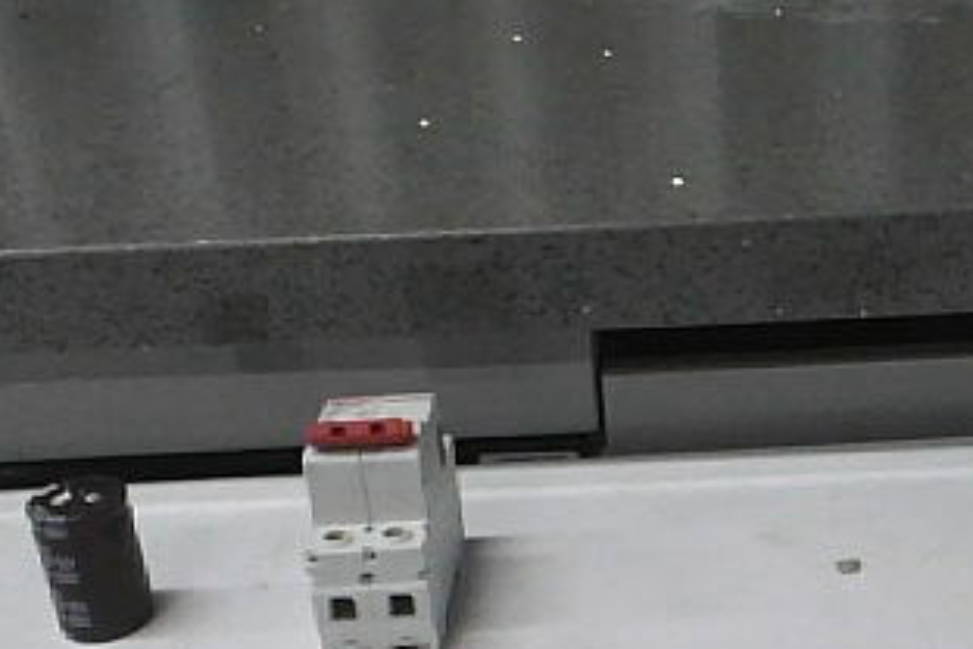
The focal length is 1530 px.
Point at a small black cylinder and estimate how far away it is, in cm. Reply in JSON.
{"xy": [82, 519], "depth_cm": 47.6}
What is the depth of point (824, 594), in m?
0.495
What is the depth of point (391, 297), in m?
0.542
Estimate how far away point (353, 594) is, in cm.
45.8
